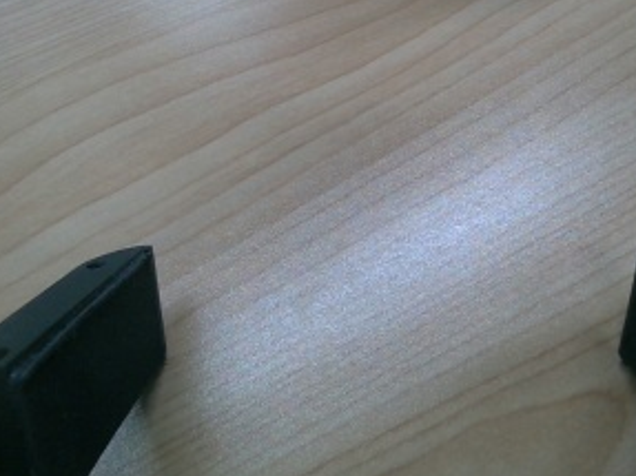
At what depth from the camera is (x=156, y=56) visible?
136mm

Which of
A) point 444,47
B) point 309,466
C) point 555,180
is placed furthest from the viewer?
point 444,47

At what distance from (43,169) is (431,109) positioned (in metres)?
0.098

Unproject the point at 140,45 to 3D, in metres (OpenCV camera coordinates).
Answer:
(-0.050, -0.055, 0.139)

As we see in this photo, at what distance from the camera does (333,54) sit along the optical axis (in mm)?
133

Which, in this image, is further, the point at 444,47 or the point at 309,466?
the point at 444,47

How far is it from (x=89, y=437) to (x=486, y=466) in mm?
66

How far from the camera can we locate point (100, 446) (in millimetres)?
70

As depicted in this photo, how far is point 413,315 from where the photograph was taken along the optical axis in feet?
0.325

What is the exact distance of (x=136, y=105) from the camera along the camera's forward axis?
12.9 cm

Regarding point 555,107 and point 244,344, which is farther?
point 555,107

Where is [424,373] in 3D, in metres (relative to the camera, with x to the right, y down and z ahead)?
(0.021, 0.027, 0.094)

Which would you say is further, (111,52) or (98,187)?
(111,52)

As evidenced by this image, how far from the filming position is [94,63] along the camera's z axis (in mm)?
136

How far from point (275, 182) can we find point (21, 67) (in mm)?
83

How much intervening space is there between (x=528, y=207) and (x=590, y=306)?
0.026 metres

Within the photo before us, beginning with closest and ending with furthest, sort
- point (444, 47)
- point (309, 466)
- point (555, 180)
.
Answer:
point (309, 466) → point (555, 180) → point (444, 47)

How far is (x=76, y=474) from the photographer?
65mm

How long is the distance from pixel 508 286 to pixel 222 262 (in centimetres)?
6.2

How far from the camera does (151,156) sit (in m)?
0.121

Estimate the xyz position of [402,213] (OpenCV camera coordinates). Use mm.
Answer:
(20, -6, 110)

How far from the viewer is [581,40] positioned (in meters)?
0.131

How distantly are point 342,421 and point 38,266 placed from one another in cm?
7.4
